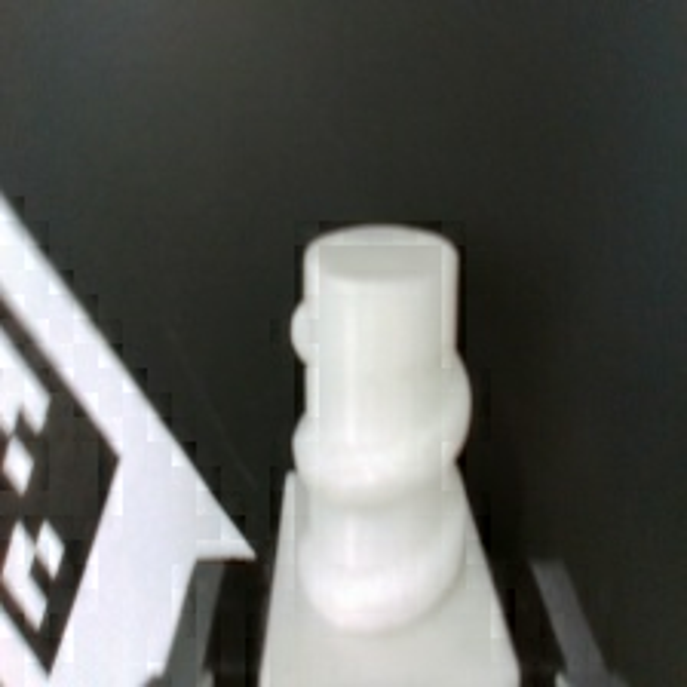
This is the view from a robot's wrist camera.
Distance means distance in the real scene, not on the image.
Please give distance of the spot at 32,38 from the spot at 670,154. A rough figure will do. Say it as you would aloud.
Eleven centimetres.

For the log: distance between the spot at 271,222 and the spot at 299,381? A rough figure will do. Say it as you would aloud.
Two centimetres.

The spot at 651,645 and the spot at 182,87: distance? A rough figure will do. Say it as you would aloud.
Ten centimetres.

